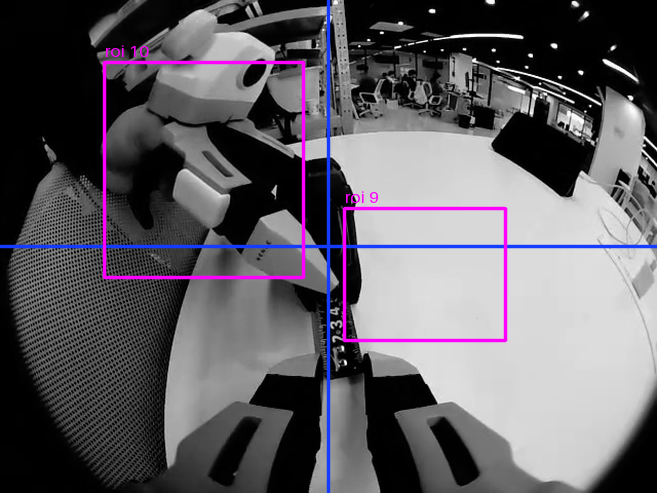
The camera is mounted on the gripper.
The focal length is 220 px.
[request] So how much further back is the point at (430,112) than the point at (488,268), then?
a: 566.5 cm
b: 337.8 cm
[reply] b: 337.8 cm
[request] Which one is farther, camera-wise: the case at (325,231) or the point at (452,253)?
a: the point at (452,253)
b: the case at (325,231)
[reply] a: the point at (452,253)
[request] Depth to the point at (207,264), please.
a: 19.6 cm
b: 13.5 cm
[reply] a: 19.6 cm
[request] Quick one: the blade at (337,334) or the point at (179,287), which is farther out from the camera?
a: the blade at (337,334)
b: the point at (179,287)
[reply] b: the point at (179,287)
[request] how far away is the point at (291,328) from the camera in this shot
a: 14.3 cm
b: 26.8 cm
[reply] a: 14.3 cm
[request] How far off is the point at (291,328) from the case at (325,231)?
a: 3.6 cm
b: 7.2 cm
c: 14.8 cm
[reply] b: 7.2 cm
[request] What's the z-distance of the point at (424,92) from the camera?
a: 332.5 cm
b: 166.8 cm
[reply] a: 332.5 cm
